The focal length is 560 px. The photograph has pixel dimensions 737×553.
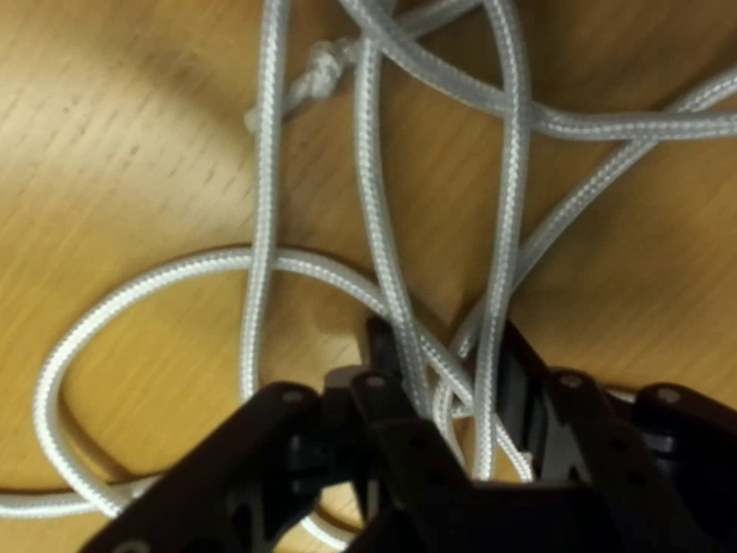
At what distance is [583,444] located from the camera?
0.101 meters

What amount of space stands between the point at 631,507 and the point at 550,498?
0.047ft

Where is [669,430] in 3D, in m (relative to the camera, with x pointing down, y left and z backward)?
(0.031, -0.061, -0.118)

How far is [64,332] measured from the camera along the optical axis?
158mm

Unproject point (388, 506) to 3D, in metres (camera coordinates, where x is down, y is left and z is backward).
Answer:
(0.037, -0.003, -0.091)

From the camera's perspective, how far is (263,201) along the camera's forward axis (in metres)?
0.146

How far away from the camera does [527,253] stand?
0.156 meters

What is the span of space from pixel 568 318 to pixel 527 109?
0.061 metres

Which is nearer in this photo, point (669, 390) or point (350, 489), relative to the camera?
point (669, 390)

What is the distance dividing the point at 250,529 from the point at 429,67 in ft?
0.349

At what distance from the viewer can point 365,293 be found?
15.5cm

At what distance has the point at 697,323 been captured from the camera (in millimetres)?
168

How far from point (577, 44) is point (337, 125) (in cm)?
6.2

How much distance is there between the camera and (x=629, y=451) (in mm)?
98

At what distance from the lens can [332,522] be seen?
7.04 inches

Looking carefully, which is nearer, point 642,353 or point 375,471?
point 375,471

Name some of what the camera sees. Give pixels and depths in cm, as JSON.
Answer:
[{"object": "knot", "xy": [322, 70], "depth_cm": 13.7}]
